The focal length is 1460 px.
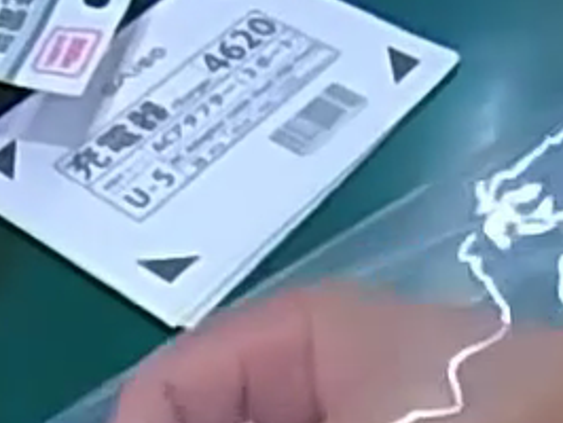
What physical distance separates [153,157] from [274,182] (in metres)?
0.042

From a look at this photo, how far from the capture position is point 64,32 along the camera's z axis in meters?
0.485

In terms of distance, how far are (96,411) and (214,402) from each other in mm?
50

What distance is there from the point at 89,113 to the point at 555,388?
0.742 feet

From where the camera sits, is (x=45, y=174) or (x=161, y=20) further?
(x=161, y=20)

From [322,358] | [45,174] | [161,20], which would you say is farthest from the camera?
[161,20]

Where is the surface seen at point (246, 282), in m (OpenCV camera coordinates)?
(-0.011, 0.021, 0.444)

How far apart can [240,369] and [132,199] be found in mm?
153

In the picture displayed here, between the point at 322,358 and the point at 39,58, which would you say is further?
the point at 39,58

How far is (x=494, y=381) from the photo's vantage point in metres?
0.319

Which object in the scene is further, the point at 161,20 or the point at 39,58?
the point at 161,20

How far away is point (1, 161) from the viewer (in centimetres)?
48.7

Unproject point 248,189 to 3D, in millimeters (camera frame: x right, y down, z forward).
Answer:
(-11, -7, 469)

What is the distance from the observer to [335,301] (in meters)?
0.333

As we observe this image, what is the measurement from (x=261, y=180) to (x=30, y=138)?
8.1cm

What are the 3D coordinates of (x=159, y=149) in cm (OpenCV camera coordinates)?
(-4.0, -2.1, 48.3)

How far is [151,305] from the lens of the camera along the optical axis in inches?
17.24

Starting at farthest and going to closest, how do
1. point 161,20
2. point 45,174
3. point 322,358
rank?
point 161,20 → point 45,174 → point 322,358

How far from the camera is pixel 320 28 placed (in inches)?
20.54

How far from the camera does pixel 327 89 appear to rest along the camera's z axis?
49.7 cm

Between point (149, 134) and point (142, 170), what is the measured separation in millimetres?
17

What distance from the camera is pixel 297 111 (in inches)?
19.38

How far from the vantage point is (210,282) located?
443 millimetres
